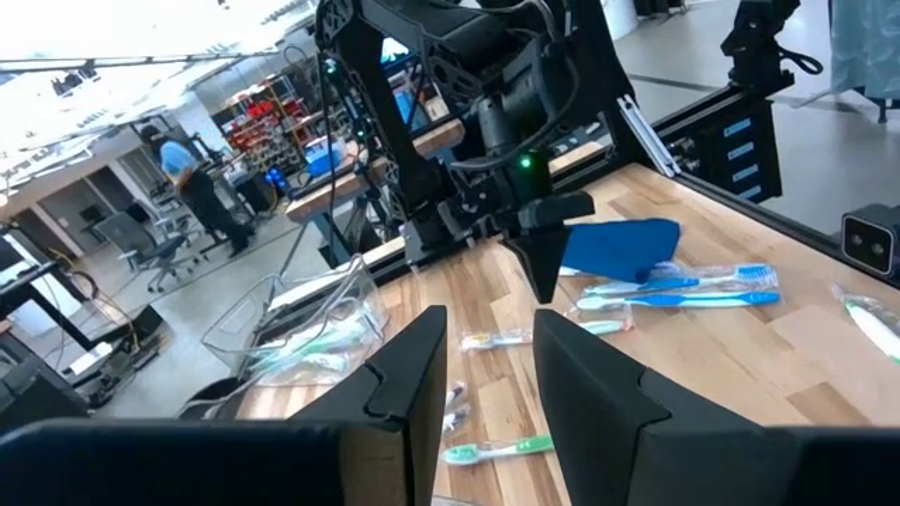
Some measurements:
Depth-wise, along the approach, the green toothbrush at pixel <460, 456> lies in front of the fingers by 9 in.
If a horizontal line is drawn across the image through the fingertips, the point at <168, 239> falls above it.
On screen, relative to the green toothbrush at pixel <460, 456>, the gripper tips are higher.
